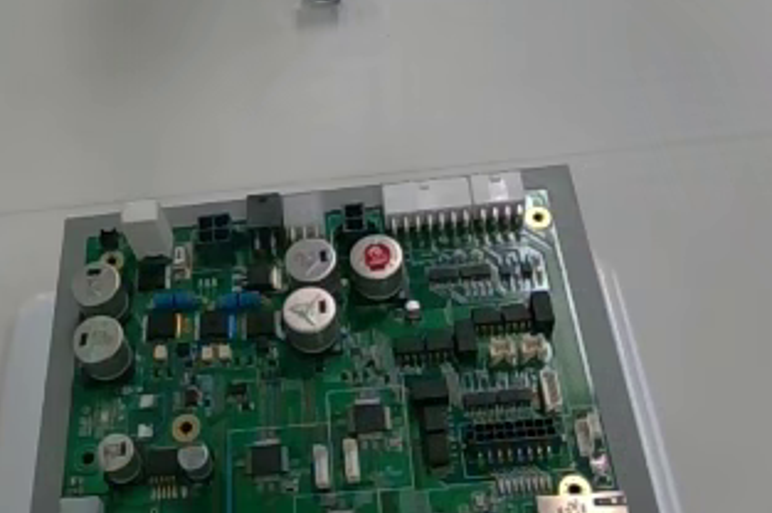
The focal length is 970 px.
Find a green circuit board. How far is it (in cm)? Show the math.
Position in the image: (469, 420)
Edge pixels: (69, 413), (591, 385)
Span in the image = sqrt((591 - 69)^2 + (413 - 385)^2) = 523 px
Real span: about 16.9 cm
Distance from the camera = focal length * real span / span in the image = 970 * 16.9 / 523 = 31.3 cm
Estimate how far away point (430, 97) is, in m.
0.58
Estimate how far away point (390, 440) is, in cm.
30.3
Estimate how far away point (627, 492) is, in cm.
28.1
